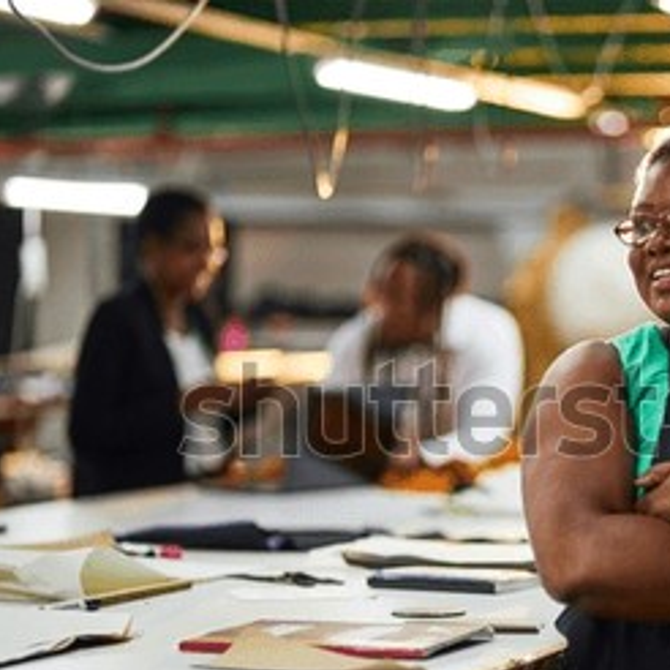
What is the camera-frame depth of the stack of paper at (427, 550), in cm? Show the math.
Edge pixels: (341, 552), (533, 554)
Physical span across the view ≈ 36.7 cm
Span in pixels = sqrt((533 - 341)^2 + (554 - 552)^2) = 192 px
Focal length ≈ 1850 px
Distance = focal length * physical span / span in pixels = 1850 * 36.7 / 192 = 353.6 cm
